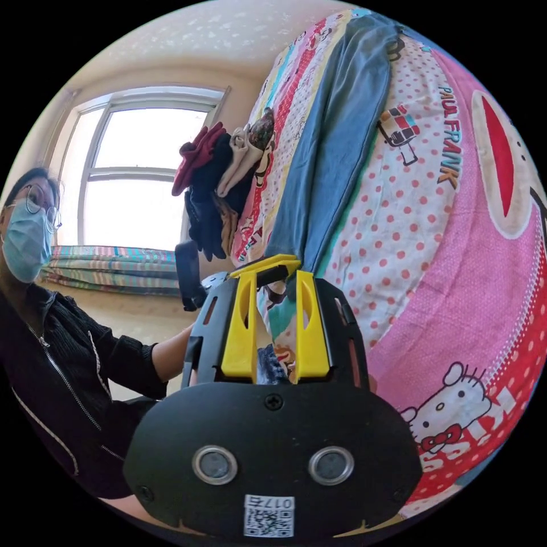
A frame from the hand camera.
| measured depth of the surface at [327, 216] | 7.7 inches |
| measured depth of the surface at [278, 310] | 10.1 inches |
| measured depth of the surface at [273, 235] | 11.7 inches |
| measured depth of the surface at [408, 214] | 4.4 inches |
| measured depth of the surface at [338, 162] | 6.8 inches |
